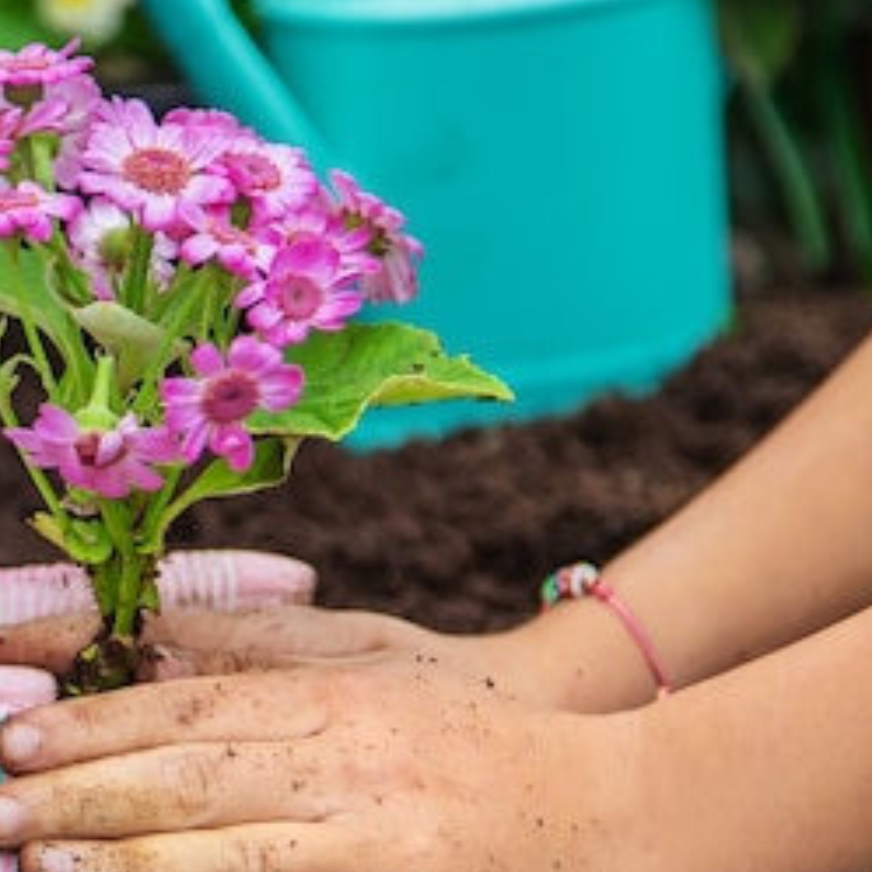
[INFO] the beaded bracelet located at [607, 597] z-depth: 34.2 inches
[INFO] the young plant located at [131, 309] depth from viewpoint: 30.1 inches
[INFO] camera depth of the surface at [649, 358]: 43.0 inches
